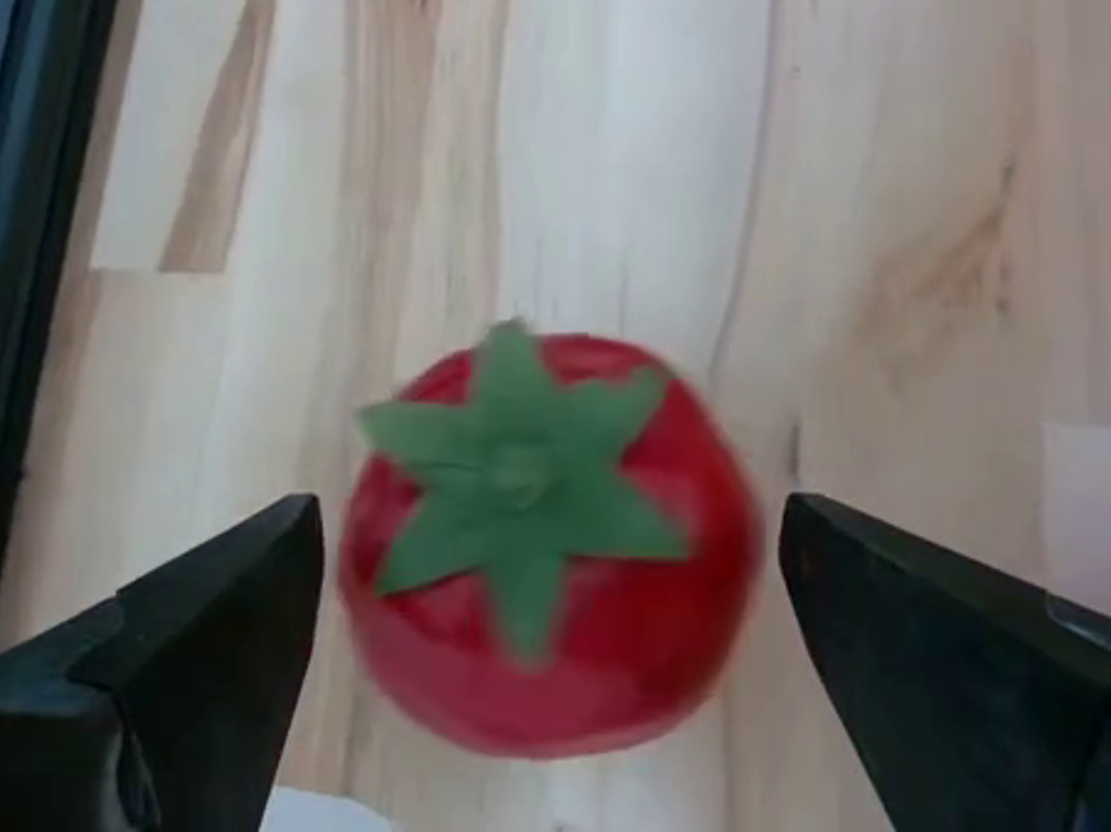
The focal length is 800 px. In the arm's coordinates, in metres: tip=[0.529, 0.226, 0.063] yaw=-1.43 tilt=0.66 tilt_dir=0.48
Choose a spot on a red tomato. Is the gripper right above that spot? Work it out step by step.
Red tomato: pixel (545, 537)
Spot straight below the gripper: (552, 537)
Gap right in the picture ~ 0.000 m
Gap up in the picture ~ -0.001 m
Picture right, in the arm's axes = (cos(yaw), sin(yaw)) = (cos(-1.43), sin(-1.43)) = (0.140, -0.990)
Picture up, in the arm's axes = (-sin(yaw), cos(yaw)) = (0.990, 0.140)
Move = gap right * picture right + gap up * picture up = 0.000 * (0.140, -0.990) + (-0.001) * (0.990, 0.140) = (-0.001, 0.000) m
Target = tip + move = (0.529, 0.226) + (-0.001, 0.000) = (0.528, 0.226) m
Distance to move = sqrt((-0.001)**2 + 0.000**2) = 0.001 m
Lined up (within 0.02 m)? 0.001 < 0.02, so yes
